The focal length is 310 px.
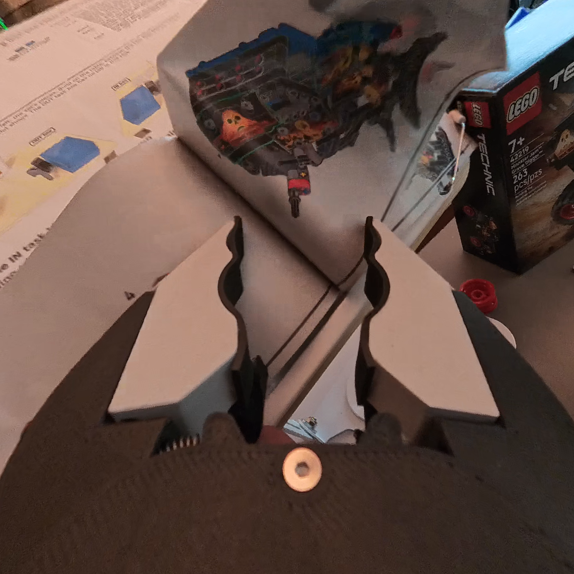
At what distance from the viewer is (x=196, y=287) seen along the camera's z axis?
0.311 feet

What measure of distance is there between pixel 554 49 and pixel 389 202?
0.168 meters

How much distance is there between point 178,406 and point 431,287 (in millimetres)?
73

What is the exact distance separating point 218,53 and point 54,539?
16.2 cm

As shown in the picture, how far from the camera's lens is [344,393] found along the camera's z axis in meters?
0.322

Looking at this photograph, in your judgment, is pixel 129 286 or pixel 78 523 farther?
pixel 129 286

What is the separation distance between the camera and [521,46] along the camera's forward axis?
0.659 ft

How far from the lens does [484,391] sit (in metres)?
0.065

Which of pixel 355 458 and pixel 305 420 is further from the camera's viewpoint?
pixel 305 420

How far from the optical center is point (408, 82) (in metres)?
0.135

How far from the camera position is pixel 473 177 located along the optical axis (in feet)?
0.834

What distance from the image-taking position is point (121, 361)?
75 millimetres

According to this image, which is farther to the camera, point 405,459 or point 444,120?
point 444,120

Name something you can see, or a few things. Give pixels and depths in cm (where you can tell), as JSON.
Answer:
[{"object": "instruction booklet", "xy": [295, 131], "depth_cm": 14.2}, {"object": "large printed sheet", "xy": [54, 107], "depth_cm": 20.3}, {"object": "red wheel hub", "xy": [478, 293]}]

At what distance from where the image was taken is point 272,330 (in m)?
0.149

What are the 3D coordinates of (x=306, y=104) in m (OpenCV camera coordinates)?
(0.009, -0.087, 0.138)

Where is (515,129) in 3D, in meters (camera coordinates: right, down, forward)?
(0.164, -0.114, 0.203)

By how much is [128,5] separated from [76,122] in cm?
13.7
